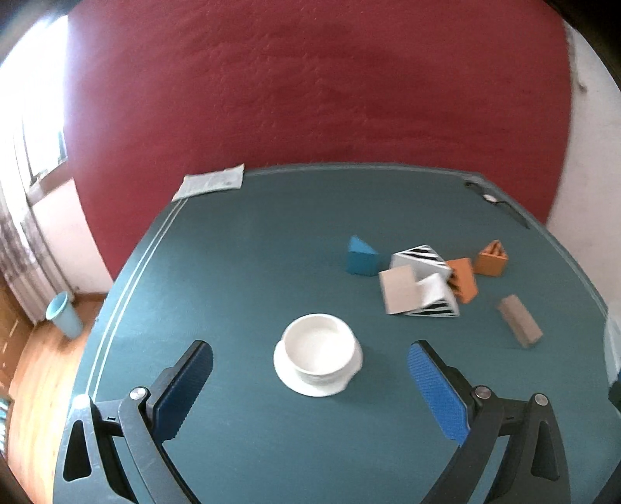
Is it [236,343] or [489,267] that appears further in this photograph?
[489,267]

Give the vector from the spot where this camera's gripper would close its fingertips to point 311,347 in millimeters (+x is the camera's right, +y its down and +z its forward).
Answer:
(0, 18, 34)

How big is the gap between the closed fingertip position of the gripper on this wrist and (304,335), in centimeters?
3.9

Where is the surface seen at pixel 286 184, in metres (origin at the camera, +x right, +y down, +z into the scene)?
(-0.044, -0.159, 0.409)

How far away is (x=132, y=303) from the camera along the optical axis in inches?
8.39

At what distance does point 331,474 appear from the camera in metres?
0.109

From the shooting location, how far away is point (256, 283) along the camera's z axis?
0.764 ft

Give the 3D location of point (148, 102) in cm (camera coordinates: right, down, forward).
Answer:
(-36.3, -38.1, 33.7)

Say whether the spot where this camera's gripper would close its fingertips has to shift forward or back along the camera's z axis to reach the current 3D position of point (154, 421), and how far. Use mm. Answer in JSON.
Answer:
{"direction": "back", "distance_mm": 79}

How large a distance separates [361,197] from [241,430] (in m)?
0.349

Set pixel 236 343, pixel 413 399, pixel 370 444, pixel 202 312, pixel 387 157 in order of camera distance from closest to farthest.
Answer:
1. pixel 370 444
2. pixel 413 399
3. pixel 236 343
4. pixel 202 312
5. pixel 387 157

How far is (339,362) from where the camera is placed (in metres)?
0.151

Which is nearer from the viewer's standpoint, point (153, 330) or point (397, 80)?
point (153, 330)

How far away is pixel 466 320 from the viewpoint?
0.188 metres

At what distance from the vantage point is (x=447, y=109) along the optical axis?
0.403 meters

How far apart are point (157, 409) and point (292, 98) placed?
525mm

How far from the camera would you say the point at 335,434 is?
130mm

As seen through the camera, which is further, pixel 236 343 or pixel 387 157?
pixel 387 157

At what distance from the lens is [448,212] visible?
335 mm

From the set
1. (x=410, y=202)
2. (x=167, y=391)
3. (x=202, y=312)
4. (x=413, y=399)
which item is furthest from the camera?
(x=410, y=202)

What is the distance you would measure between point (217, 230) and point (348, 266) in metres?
0.188

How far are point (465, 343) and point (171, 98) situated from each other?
64.1cm

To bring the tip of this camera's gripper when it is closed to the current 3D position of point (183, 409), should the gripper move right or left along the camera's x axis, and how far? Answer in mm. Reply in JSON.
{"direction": "left", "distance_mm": 47}

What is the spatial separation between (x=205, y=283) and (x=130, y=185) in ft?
1.554

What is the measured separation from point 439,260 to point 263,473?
227mm

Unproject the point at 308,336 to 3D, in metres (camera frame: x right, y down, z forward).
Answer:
(-0.002, 0.046, 0.168)

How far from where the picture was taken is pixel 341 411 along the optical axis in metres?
0.142
